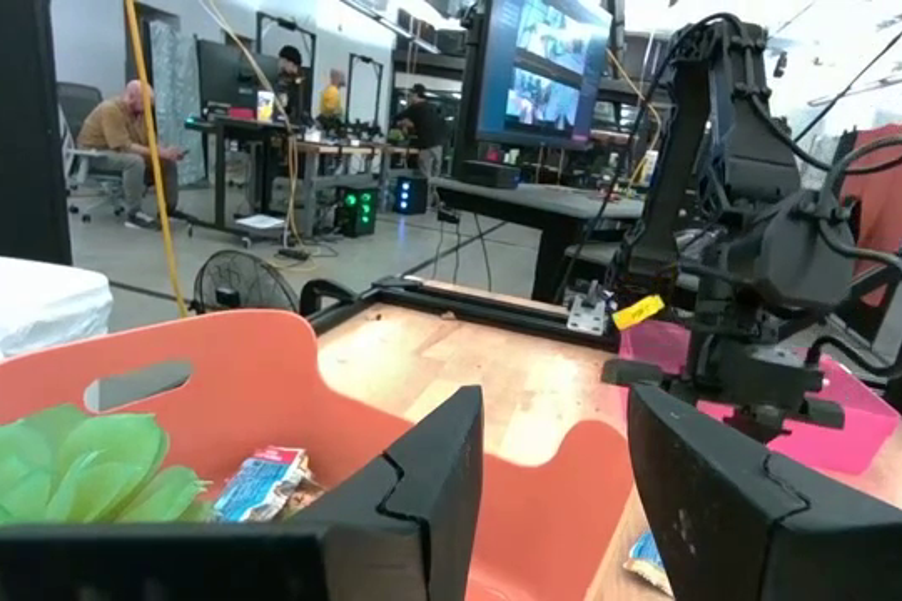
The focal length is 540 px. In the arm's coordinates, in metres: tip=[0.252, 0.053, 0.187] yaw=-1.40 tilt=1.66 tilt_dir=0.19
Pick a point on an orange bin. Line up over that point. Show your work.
Orange bin: at (182, 376)
Spot straight below the gripper: below the image
Gap right in the image ≈ -0.201 m
Gap up in the image ≈ 0.219 m
Image right, in the arm's axes = (cos(yaw), sin(yaw)) = (cos(-1.40), sin(-1.40)) = (0.170, -0.985)
Image up, in the arm's axes = (-sin(yaw), cos(yaw)) = (0.985, 0.170)
Move = gap right × image right + gap up × image up = -0.201 × (0.170, -0.985) + 0.219 × (0.985, 0.170) = (0.182, 0.235) m
New position = tip + move = (0.252, 0.053) + (0.182, 0.235) = (0.434, 0.288) m
Distance to move = √(0.182² + 0.235²) = 0.297 m
Lined up before moving (within 0.02 m)? 0.297 ≥ 0.02, so no
